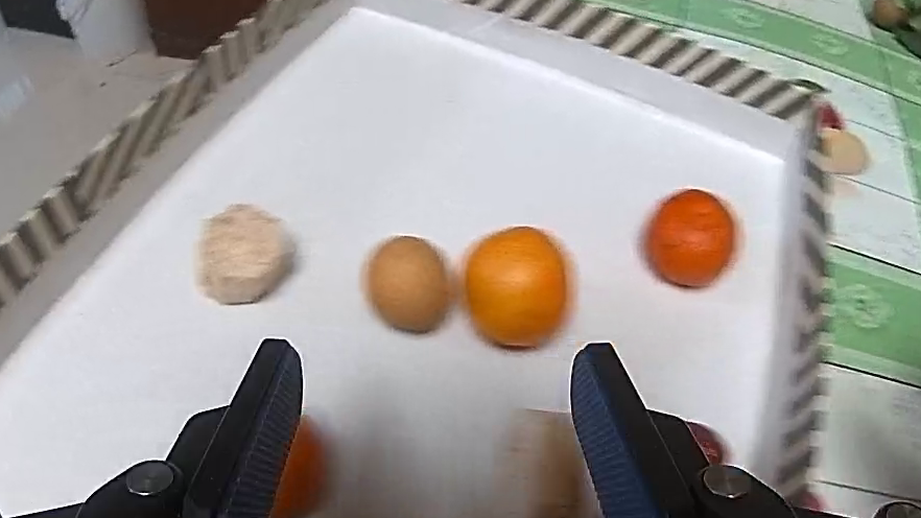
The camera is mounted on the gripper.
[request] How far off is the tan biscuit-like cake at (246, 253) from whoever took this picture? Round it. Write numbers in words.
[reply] nineteen centimetres
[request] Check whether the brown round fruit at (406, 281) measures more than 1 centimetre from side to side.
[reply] yes
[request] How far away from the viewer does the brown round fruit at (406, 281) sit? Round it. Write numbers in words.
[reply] eighteen centimetres
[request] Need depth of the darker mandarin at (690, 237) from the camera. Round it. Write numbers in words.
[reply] nineteen centimetres
